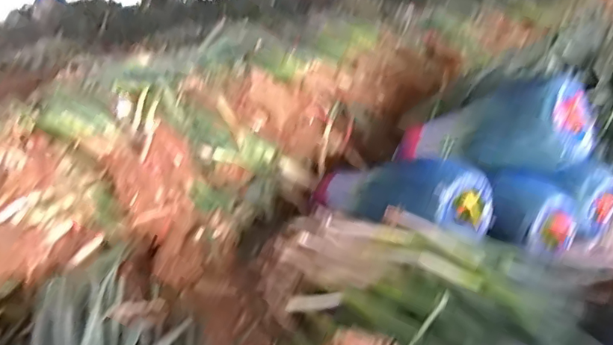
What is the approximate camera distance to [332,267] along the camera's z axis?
4.760ft

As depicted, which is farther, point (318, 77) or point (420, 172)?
point (318, 77)

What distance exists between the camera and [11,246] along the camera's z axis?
56.77 inches

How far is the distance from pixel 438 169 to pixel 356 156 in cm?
87.8

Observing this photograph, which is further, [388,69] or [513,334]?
[388,69]

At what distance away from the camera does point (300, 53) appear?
2503mm

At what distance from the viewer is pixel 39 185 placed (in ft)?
5.008

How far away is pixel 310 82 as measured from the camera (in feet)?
7.729

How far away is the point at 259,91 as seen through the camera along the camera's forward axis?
2.142 metres

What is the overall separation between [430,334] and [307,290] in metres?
0.434

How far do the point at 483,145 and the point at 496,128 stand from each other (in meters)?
0.081

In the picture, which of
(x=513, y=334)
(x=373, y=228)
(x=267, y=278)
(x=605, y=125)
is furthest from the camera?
(x=605, y=125)

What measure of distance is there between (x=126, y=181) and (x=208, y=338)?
60.6 cm

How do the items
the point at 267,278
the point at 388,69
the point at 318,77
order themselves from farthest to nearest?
the point at 388,69
the point at 318,77
the point at 267,278

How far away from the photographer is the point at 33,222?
4.961 feet

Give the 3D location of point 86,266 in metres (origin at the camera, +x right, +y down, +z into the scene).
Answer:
(-0.716, 0.308, 1.630)

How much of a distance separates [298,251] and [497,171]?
71.3 centimetres

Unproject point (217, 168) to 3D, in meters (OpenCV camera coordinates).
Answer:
(-0.347, -0.016, 1.944)

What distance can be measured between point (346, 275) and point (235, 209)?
60.8 cm

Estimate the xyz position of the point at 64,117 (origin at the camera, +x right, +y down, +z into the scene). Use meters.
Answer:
(-0.888, -0.202, 1.841)

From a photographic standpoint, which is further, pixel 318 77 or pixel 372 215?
pixel 318 77

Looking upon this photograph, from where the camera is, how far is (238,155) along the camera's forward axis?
6.531 ft

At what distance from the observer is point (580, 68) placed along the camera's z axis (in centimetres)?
200.9
